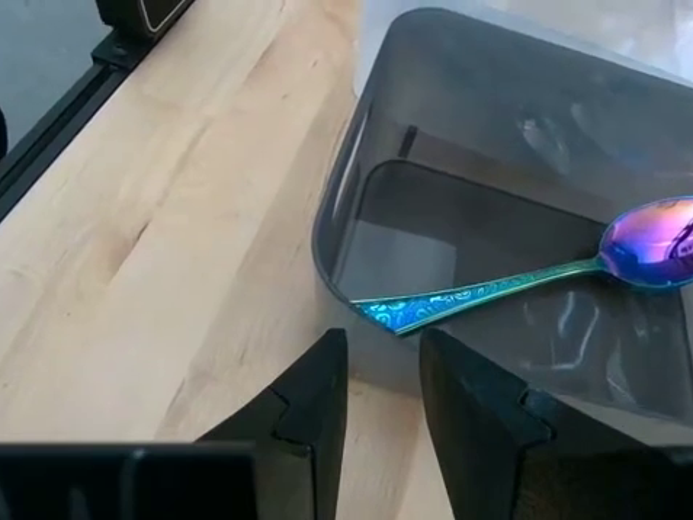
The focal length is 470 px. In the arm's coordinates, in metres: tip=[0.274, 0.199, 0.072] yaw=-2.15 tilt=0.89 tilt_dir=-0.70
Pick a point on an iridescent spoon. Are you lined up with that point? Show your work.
Iridescent spoon: at (679, 234)
Spot straight below the gripper: (337, 423)
Error right in the picture ~ 0.149 m
Error up in the picture ~ 0.079 m
Picture right, in the arm's axes = (cos(yaw), sin(yaw)) = (cos(-2.15), sin(-2.15)) = (-0.547, -0.837)
Picture up, in the arm's axes = (-sin(yaw), cos(yaw)) = (0.837, -0.547)
Move = error right * picture right + error up * picture up = 0.149 * (-0.547, -0.837) + 0.079 * (0.837, -0.547) = (-0.015, -0.168) m
Target = tip + move = (0.274, 0.199) + (-0.015, -0.168) = (0.259, 0.031) m
Distance to move = sqrt((-0.015)**2 + (-0.168)**2) = 0.169 m
Lined up (within 0.02 m)? 0.169 >= 0.02, so no
